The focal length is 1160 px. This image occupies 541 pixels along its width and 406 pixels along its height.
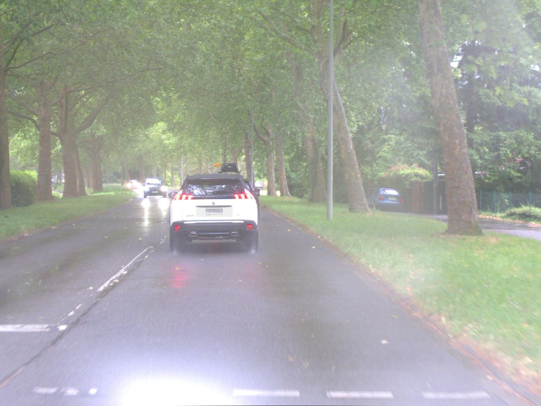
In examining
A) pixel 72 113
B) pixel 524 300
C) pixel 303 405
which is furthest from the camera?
pixel 72 113

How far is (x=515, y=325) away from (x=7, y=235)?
1849cm

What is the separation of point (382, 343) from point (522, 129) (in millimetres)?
39189

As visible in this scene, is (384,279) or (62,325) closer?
(62,325)

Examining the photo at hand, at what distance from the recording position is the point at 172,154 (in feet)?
72.7

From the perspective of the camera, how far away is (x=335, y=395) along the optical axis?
8033mm

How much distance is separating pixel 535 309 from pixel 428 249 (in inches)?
329

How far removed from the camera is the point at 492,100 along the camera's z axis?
51.1 meters

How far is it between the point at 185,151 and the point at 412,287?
8.23 m

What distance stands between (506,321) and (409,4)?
2537 centimetres

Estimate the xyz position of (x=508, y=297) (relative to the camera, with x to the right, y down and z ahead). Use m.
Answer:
(2.56, 1.01, 12.46)

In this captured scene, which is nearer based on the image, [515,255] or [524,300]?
[524,300]

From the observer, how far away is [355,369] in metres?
9.16

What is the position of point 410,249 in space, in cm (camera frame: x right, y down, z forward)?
(248, 82, 2052)

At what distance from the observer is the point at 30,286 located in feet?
50.2

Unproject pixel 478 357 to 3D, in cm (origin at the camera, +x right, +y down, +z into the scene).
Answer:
(175, 129, 975)

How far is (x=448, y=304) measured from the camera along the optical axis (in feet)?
41.1

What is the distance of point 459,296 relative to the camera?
1283cm

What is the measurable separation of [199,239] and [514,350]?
43.6ft

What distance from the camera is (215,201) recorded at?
72.2ft

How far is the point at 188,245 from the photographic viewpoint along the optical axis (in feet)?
72.1

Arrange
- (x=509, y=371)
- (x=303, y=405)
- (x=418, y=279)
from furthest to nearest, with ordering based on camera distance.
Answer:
(x=418, y=279) > (x=509, y=371) > (x=303, y=405)
